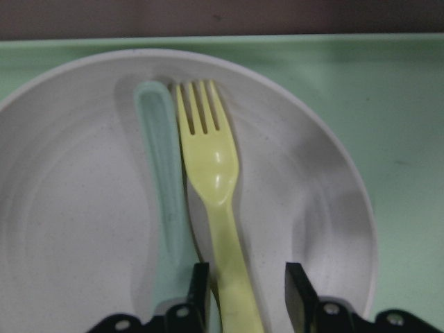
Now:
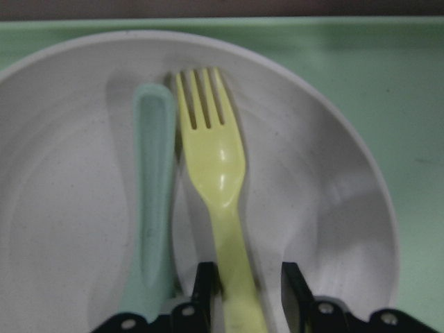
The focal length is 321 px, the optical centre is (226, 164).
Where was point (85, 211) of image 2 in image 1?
[95, 208]
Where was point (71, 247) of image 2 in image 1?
[82, 241]
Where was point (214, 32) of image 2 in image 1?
[210, 48]
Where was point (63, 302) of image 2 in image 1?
[74, 292]
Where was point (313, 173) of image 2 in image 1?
[300, 173]
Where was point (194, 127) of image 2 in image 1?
[192, 133]
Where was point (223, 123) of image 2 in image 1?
[218, 129]
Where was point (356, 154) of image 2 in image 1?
[337, 156]
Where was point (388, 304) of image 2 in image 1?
[368, 292]
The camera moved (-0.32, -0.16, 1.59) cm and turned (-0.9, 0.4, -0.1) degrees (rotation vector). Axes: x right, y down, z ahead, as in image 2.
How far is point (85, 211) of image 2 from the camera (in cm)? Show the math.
In image 1: (95, 208)
Lens distortion: small
With the camera's turn undone = (95, 208) rotated by (0.9, -0.4, 0.1) degrees = (93, 203)
Parallax in x = 93 - 85 = 8 px, too small to triangulate
Depth by eye ≈ 14.6 cm
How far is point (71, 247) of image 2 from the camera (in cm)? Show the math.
In image 1: (82, 241)
Lens distortion: small
With the camera's turn undone = (82, 241) rotated by (0.9, -0.4, 0.1) degrees = (80, 236)
Parallax in y = 236 - 247 = -11 px
Pixels from centre = 236 - 164 = 72 px
Depth = (focal length × move down - pixels from centre × move ahead) / parallax = (321 × (-0.16) - 72 × 1.59) / (-11) = (-51.36 - 114.48) / (-11) = -165.84 / (-11) = 15.1 cm
